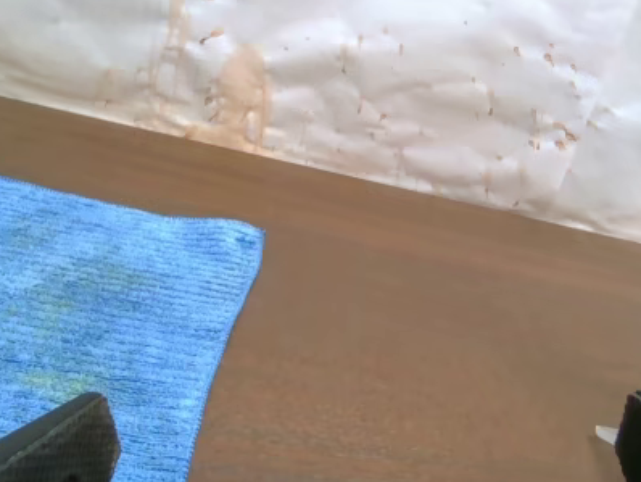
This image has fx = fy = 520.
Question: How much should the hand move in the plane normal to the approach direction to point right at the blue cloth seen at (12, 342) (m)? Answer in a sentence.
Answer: It's 0.204 metres left and 0.112 metres down.

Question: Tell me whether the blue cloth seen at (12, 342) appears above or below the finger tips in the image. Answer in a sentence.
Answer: In the image, the blue cloth seen at (12, 342) is above the finger tips.

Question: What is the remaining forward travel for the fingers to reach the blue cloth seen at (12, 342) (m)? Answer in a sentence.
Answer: I'd say 0.151 metres.

